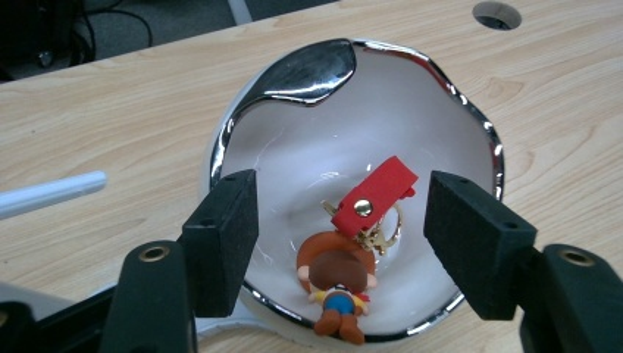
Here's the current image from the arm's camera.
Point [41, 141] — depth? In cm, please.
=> About 24.6 cm.
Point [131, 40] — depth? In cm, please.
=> About 128.1 cm.
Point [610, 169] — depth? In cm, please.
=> About 23.7 cm.
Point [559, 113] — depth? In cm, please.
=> About 26.4 cm.
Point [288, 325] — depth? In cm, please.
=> About 11.0 cm.
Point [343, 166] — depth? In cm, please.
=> About 18.6 cm.
